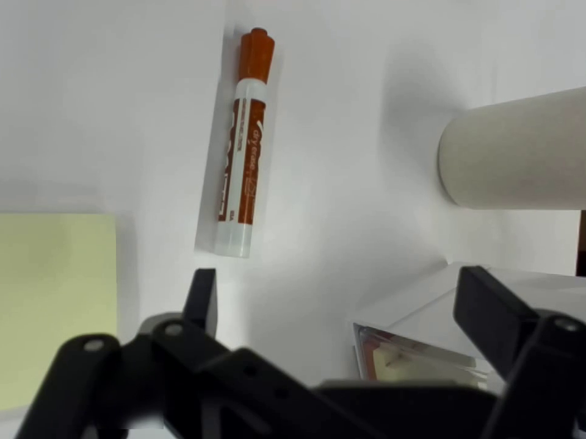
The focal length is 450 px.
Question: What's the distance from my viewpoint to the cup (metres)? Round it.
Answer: Approximately 0.28m.

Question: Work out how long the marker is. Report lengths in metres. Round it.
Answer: Around 0.12m long.

